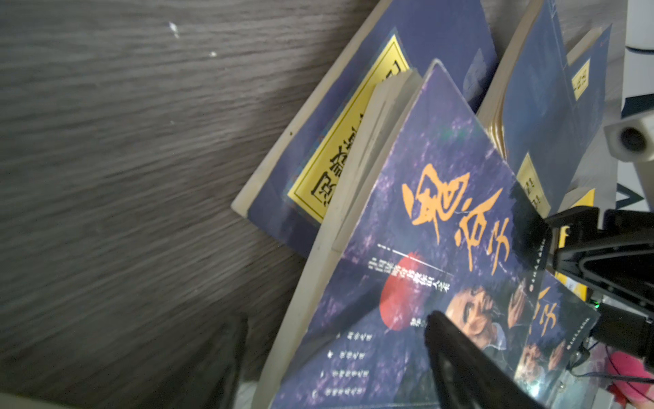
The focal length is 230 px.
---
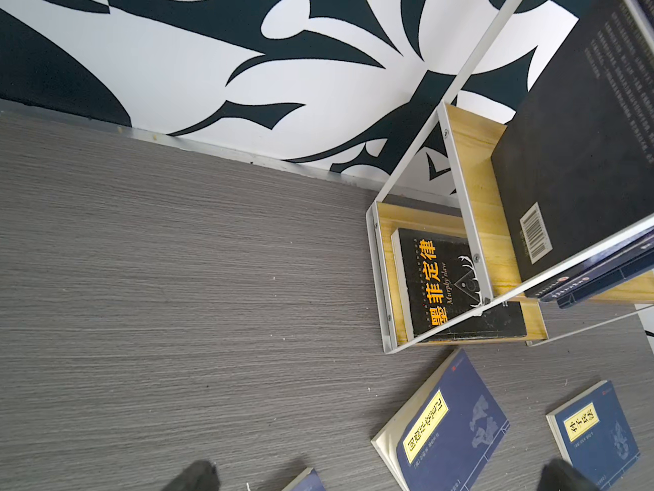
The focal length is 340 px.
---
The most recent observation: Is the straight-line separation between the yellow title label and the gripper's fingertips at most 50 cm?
Yes
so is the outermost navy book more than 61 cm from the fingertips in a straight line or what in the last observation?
No
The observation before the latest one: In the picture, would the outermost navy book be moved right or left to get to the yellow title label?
Left
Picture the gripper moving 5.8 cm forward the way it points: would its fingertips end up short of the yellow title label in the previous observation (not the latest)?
No
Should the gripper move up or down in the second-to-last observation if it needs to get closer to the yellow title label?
Up
